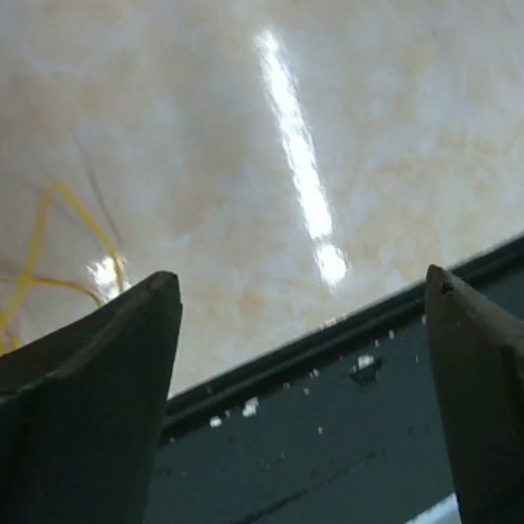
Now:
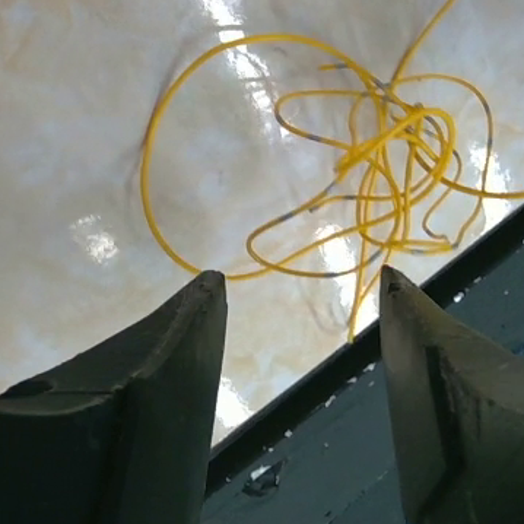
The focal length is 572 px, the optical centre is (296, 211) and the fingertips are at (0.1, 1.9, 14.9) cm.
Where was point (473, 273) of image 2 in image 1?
out of view
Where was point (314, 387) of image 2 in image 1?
[416, 297]
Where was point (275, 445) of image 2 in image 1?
[380, 340]
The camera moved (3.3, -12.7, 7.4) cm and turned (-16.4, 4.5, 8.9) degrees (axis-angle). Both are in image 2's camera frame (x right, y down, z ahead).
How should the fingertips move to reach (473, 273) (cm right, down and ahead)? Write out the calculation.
Same point in image 1: out of view, so can't triangulate
Depth ≈ 27.1 cm
Right of the camera = (x - centre x) · depth / focal length = (473 - 296) · 27.1 / 572 = 8.4 cm
Down from the camera = (y - centre y) · depth / focal length = (273 - 211) · 27.1 / 572 = 2.9 cm
From the fingertips = (right, down, depth) - fingertips = (8.4, 2.9, 27.1) - (0.1, 1.9, 14.9) = (8.3, 1.0, 12.2) cm
If I closed now, would that point be between the fingertips? no
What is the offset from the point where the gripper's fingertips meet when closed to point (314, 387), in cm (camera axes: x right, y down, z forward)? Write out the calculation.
Same point in image 1: (416, 297)
Lens distortion: small
Without the rotation = (416, 297) rotated by (16.4, -4.5, -8.9) degrees = (369, 117)
Parallax in y = 117 - 387 = -270 px
Pixels from centre = 117 - 211 = -94 px
Depth = (focal length · move down - pixels from centre · move ahead) / parallax = (572 · (-12.7) - (-94) · 7.4) / (-270) = (-7264.4 - (-695.6)) / (-270) = -6568.8 / (-270) = 24.3 cm
Right of the camera = (x - centre x) · depth / focal length = (314 - 296) · 24.3 / 572 = 0.8 cm
Down from the camera = (y - centre y) · depth / focal length = (387 - 211) · 24.3 / 572 = 7.5 cm
From the fingertips = (right, down, depth) - fingertips = (0.8, 7.5, 24.3) - (0.1, 1.9, 14.9) = (0.7, 5.6, 9.4) cm
If I closed now, would that point be between the fingertips? no
